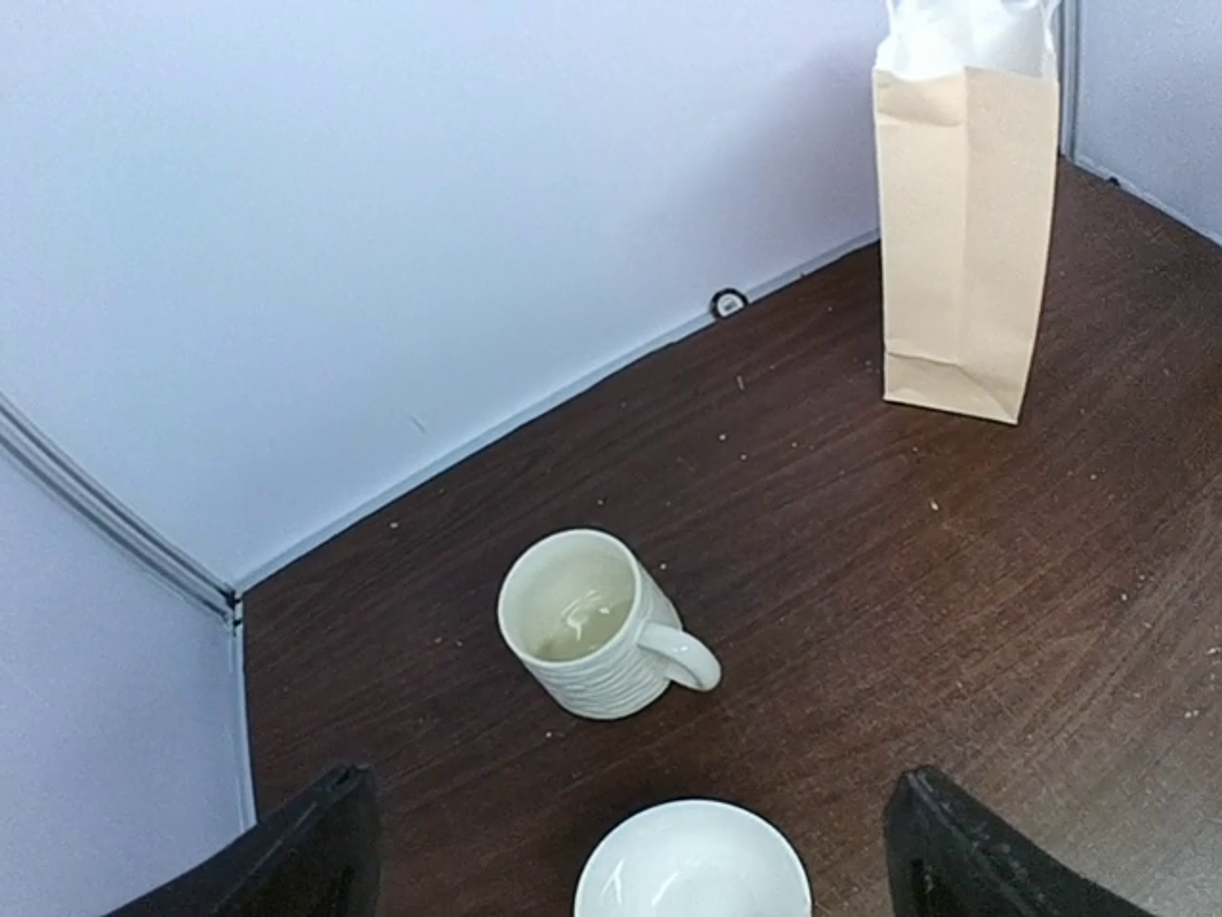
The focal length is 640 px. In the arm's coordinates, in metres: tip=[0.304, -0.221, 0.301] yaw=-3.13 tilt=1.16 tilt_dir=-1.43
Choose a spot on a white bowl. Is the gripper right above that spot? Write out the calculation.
White bowl: at (690, 858)
Going straight down, the gripper lands at: (774, 892)
Offset right in the picture: about -0.047 m
Offset up in the picture: about 0.025 m
Picture right, in the arm's axes = (cos(yaw), sin(yaw)) = (cos(-3.13), sin(-3.13)) = (-1.000, -0.012)
Picture up, in the arm's axes = (-sin(yaw), cos(yaw)) = (0.012, -1.000)
Move = offset right * picture right + offset up * picture up = -0.047 * (-1.000, -0.012) + 0.025 * (0.012, -1.000) = (0.047, -0.024) m
Target = tip + move = (0.304, -0.221) + (0.047, -0.024) = (0.351, -0.245) m
Length of the move = sqrt(0.047^2 + (-0.024)^2) = 0.053 m
Lined up (within 0.02 m)? 0.053 >= 0.02, so no
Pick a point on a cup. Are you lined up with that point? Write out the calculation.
Cup: at (587, 619)
Going straight down, the gripper lands at: (774, 892)
Offset right in the picture: about -0.113 m
Offset up in the picture: about 0.189 m
Picture right, in the arm's axes = (cos(yaw), sin(yaw)) = (cos(-3.13), sin(-3.13)) = (-1.000, -0.012)
Picture up, in the arm's axes = (-sin(yaw), cos(yaw)) = (0.012, -1.000)
Move = offset right * picture right + offset up * picture up = -0.113 * (-1.000, -0.012) + 0.189 * (0.012, -1.000) = (0.115, -0.188) m
Target = tip + move = (0.304, -0.221) + (0.115, -0.188) = (0.419, -0.409) m
Length of the move = sqrt(0.115^2 + (-0.188)^2) = 0.220 m
Lined up (within 0.02 m)? 0.220 >= 0.02, so no
